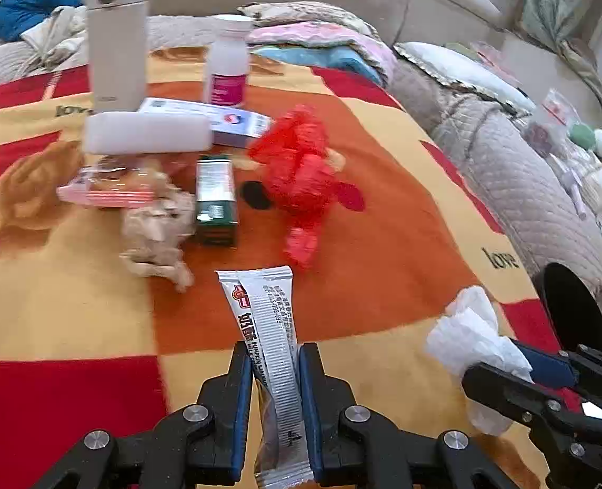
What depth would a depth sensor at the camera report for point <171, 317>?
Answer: I'd say 16.9 cm.
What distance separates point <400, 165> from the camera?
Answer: About 33.1 cm from the camera.
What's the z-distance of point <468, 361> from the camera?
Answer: Maybe 13.1 cm.
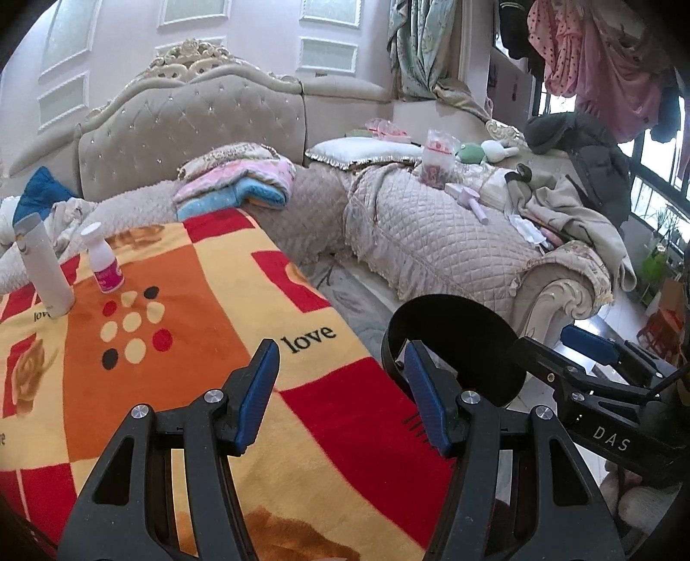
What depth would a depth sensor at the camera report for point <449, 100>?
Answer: I'd say 128.5 cm.
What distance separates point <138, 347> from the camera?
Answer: About 23.7 cm from the camera.
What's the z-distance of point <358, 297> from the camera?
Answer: Maybe 111.2 cm.
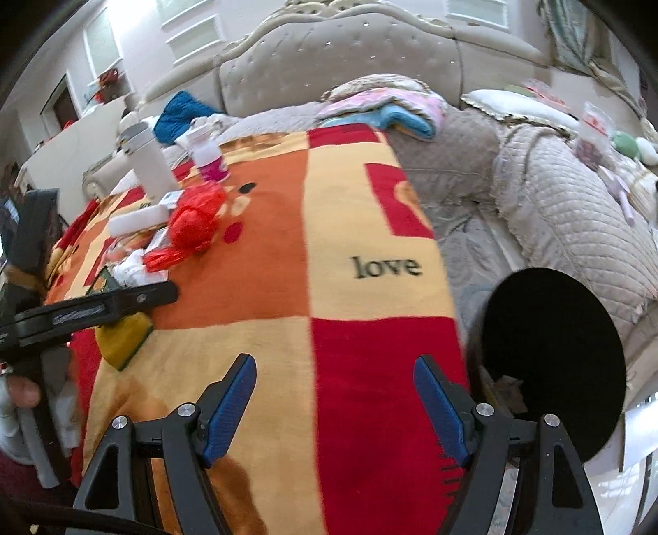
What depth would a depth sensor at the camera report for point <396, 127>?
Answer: I'd say 76.9 cm.
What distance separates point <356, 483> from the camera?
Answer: About 11.1 cm from the camera.
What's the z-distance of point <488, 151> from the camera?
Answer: Maybe 77.2 cm.
